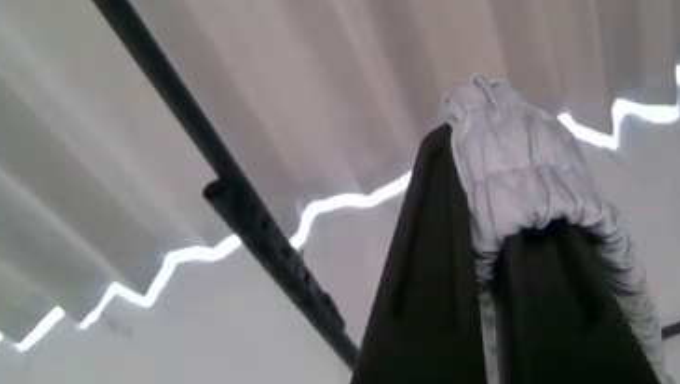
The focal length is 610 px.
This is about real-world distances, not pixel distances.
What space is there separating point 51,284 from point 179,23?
0.754 meters

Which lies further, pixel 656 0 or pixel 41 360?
pixel 41 360

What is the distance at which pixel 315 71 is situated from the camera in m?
1.297

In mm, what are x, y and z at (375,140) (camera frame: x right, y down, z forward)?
(88, -123, 1447)

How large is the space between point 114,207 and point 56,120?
0.868ft

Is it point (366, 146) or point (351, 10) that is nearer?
point (351, 10)

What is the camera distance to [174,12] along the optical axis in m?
1.168

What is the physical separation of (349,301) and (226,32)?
2.045 ft

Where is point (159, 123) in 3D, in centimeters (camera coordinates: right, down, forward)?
(-37.4, -14.5, 133.0)

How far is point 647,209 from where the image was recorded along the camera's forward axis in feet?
4.011

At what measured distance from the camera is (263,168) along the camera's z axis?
1444mm

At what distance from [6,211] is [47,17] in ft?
1.600

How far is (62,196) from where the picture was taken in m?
1.413

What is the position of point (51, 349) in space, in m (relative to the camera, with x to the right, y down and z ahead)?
(-0.696, 0.382, 1.603)

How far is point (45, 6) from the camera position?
112.2cm

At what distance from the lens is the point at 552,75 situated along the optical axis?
4.474 feet

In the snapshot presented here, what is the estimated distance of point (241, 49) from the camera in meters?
1.246

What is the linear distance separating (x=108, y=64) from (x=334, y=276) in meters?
0.650

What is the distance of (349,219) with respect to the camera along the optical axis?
1.528 meters

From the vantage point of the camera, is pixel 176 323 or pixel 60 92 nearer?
pixel 60 92

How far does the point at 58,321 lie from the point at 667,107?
161.5 centimetres
